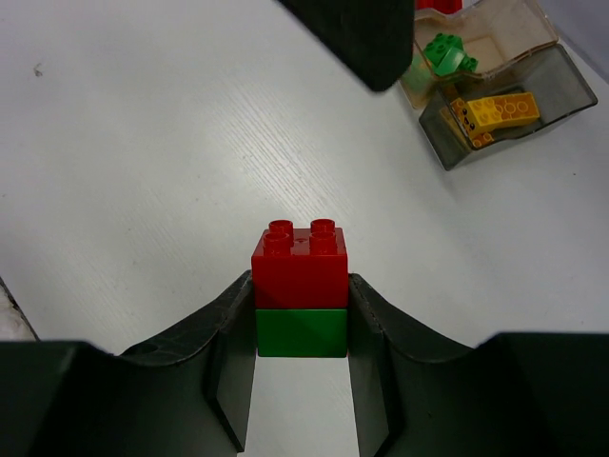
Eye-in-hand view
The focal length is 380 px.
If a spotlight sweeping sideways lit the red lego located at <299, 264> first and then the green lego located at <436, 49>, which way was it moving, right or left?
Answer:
right
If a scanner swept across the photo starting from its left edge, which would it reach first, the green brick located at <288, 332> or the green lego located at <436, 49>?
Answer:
the green brick
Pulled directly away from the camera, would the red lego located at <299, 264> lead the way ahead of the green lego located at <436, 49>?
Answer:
no
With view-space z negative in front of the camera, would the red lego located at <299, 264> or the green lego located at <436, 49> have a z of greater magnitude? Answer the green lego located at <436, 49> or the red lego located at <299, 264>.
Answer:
the green lego
